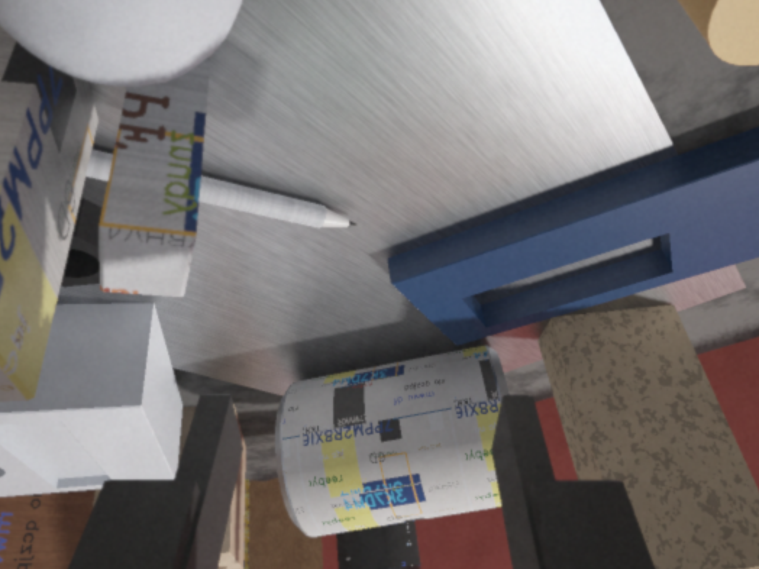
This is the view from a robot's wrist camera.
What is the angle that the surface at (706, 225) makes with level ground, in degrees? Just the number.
0
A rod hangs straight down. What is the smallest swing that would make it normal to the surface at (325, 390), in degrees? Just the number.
54
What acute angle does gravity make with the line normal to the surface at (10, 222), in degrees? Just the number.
90
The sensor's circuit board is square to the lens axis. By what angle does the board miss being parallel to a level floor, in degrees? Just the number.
61
